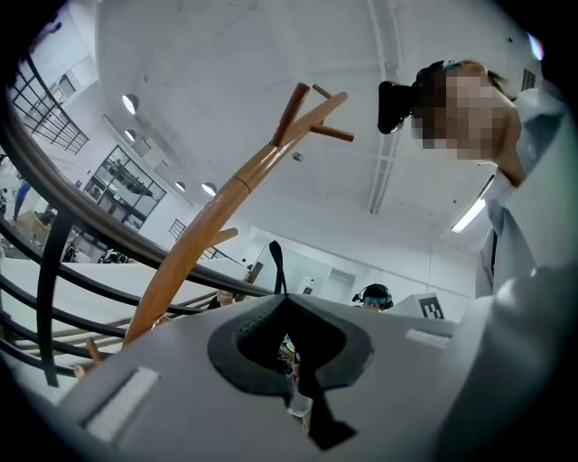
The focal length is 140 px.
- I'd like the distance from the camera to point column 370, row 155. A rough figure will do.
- I'd estimate 2.0 m.
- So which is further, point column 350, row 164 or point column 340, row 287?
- That would be point column 340, row 287.
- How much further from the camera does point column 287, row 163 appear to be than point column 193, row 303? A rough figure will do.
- Point column 287, row 163 sits 1.1 m further back.
